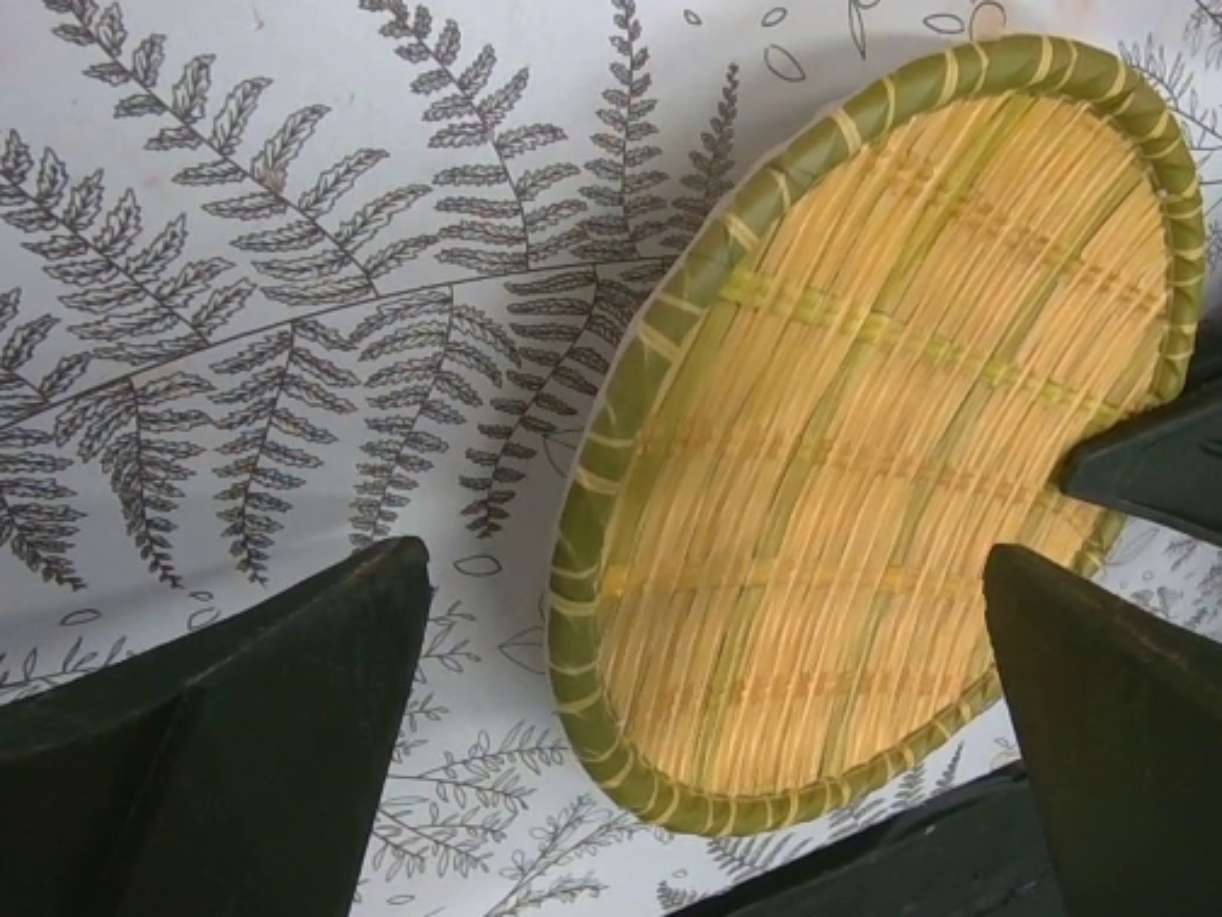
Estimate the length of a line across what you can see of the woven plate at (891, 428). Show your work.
True size: about 16.4 cm
Edge pixels: (597, 780), (1148, 87)
Size in pixels = sqrt((1148 - 597)^2 + (780 - 87)^2) = 885 px
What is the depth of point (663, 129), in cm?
15.8
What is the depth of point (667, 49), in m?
0.153
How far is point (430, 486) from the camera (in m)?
0.165
